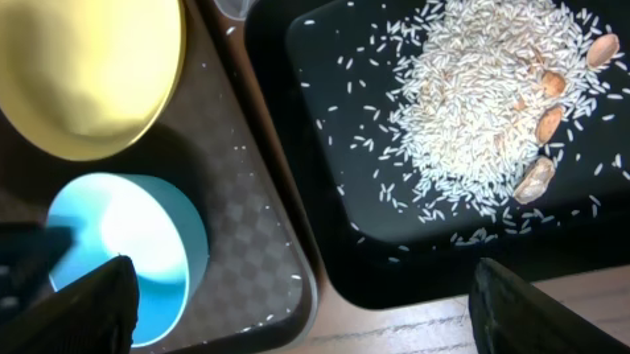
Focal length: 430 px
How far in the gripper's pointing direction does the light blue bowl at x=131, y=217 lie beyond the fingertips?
0.188 meters
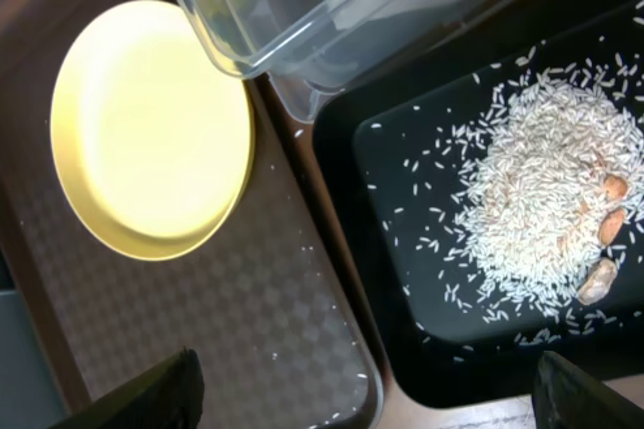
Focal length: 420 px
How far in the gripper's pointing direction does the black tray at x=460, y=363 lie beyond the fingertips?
0.139 meters
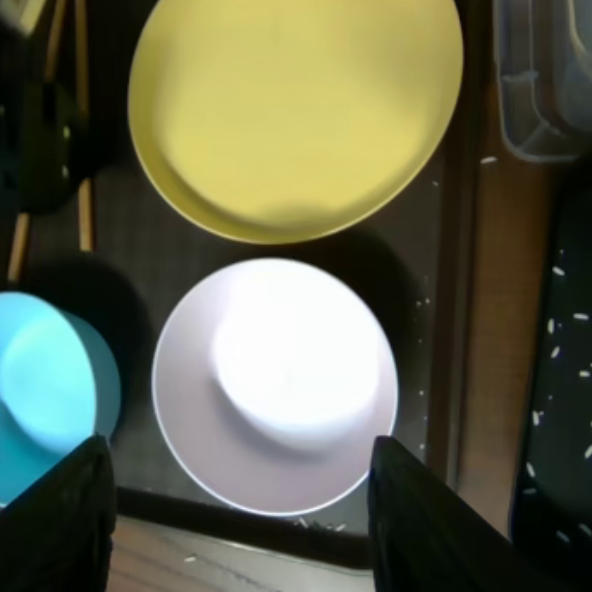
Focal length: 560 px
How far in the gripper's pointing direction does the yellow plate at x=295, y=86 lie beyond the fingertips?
0.260 meters
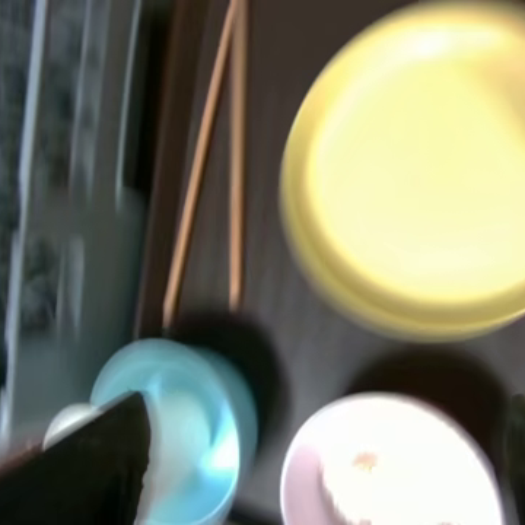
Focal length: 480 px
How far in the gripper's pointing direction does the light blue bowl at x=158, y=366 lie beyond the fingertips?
0.189 meters
